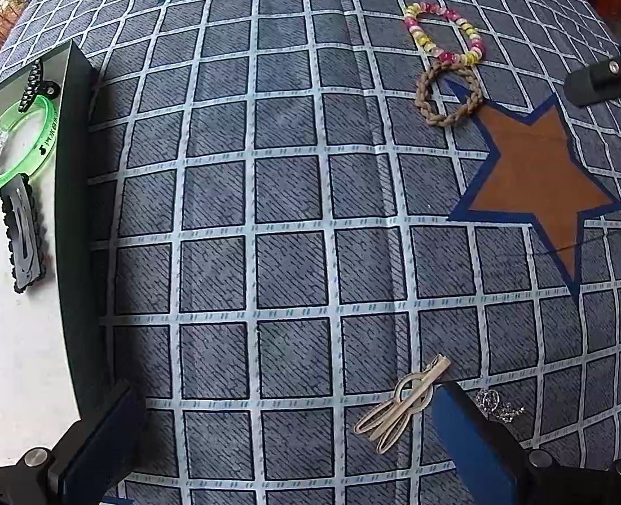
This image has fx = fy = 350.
the beige hair clip at (403,400) depth estimate: 0.154 meters
camera range to the black hair clip at (24,232): 0.166 meters
the small silver charm at (499,406) depth: 0.154 meters
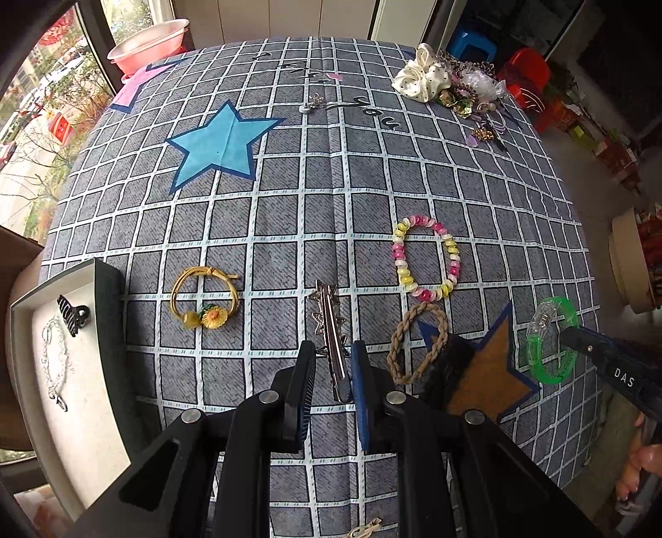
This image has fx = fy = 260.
the spot at pixel (401,186) depth estimate: 0.219 meters
camera range to the spot at pixel (417,168): 0.226 meters
the spot at pixel (166,139) depth: 0.210 meters
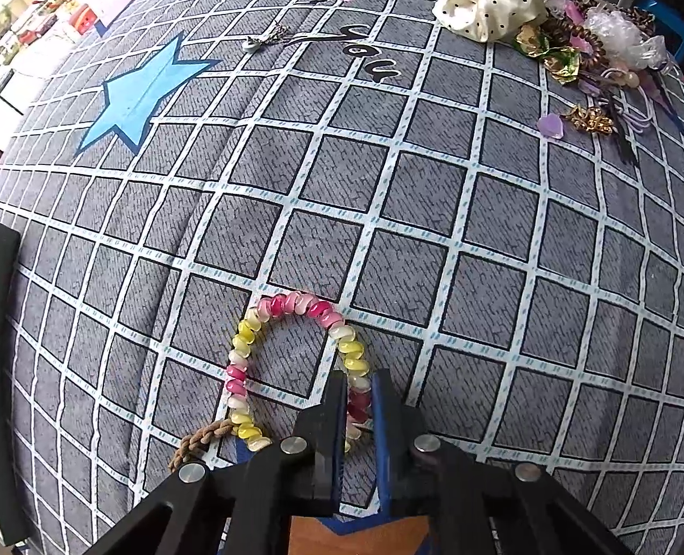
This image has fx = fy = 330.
the spot at pixel (594,226) depth estimate: 0.143 meters
camera range to the spot at pixel (542,476): 0.055 meters
the spot at pixel (497,476) depth: 0.061 meters
